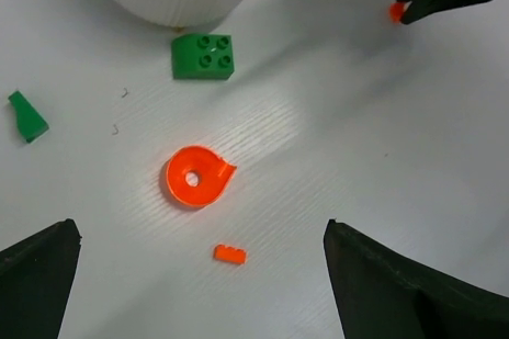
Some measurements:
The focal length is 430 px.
[request] If a person described the tiny orange-red brick at (x=230, y=255) as being to the left of the green wedge here, did they make an error?
[reply] yes
[request] If the green wedge were pushed directly away from the tiny orange-red brick at (x=230, y=255), would it move to the left or right in the image?
[reply] left
[request] Trimming the image upward from its lower edge, which of the green brick at (x=203, y=56) or the green wedge is the last to be trimmed off?
[reply] the green brick
